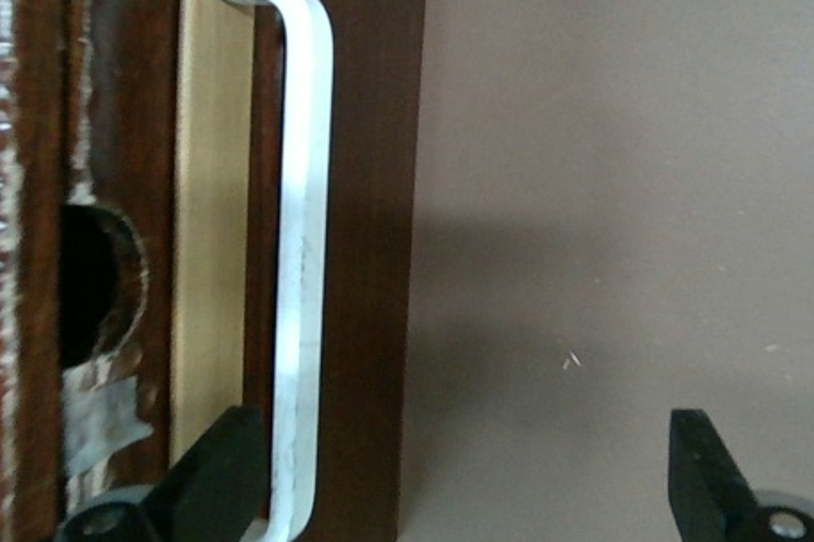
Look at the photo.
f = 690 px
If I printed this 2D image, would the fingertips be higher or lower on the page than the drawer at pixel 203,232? In the 2D image, the fingertips appear lower than the drawer at pixel 203,232.
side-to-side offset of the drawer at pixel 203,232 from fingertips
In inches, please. It comes to 2.9in to the left.
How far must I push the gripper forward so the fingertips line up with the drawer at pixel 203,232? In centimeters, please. I'd say 3.1cm.
